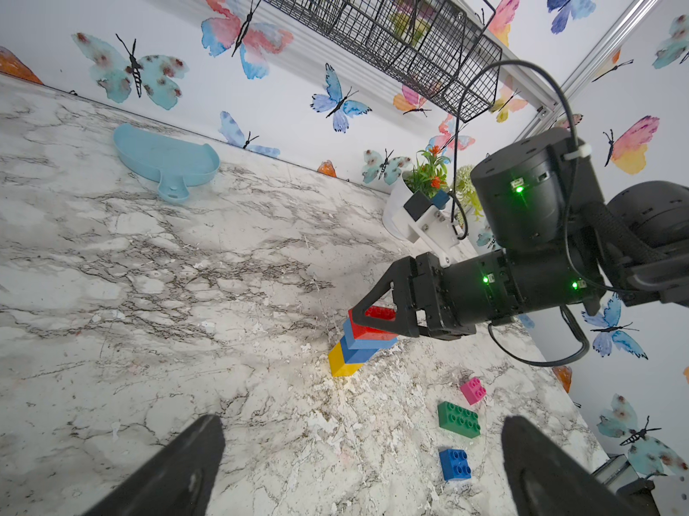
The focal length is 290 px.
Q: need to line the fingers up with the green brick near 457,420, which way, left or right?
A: right
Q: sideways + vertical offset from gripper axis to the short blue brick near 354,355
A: 5 mm to the left; 154 mm down.
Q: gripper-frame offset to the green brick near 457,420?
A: 147 mm to the right; 302 mm down; 224 mm forward.
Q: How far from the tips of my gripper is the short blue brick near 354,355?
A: approx 246 mm
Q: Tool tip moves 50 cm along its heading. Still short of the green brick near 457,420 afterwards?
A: Nope.
